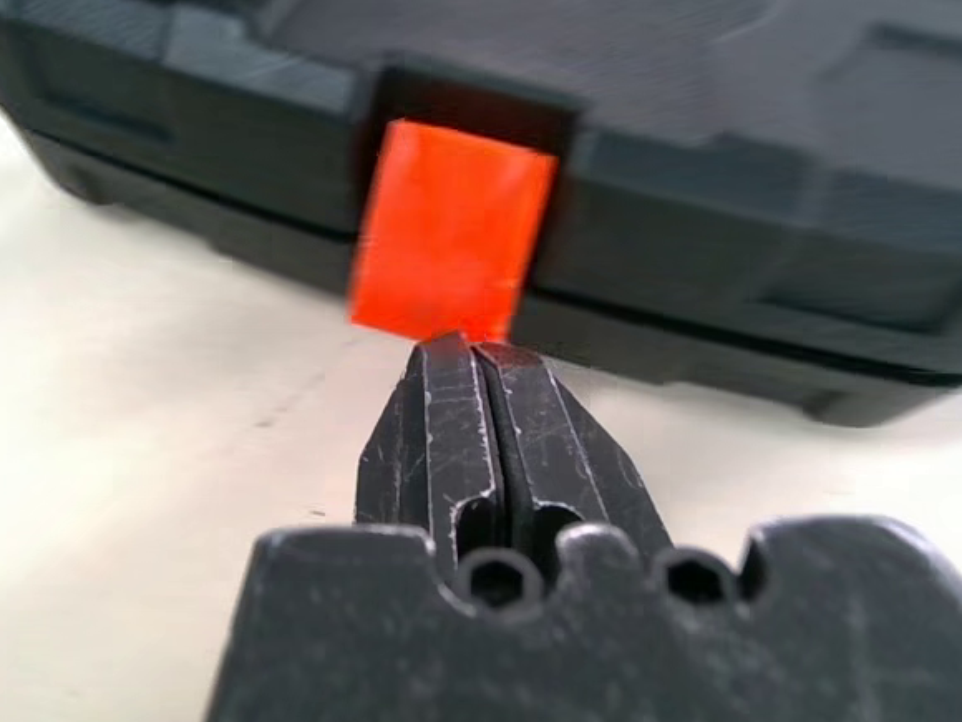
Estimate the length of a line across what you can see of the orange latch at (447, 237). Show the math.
Actual span ~ 2.8 cm
Opposite edges: (363, 216), (530, 259)
Span in the image = sqrt((530 - 363)**2 + (259 - 216)**2) = 172 px
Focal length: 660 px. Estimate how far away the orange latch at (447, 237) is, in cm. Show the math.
Distance = focal length * actual span / span in the image = 660 * 2.8 / 172 = 10.7 cm
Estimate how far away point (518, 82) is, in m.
0.101
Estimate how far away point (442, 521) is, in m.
0.059
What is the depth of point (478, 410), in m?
0.072
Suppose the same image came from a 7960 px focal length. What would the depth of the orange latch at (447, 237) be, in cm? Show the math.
Distance = focal length * actual span / span in the image = 7960 * 2.8 / 172 = 129.6 cm
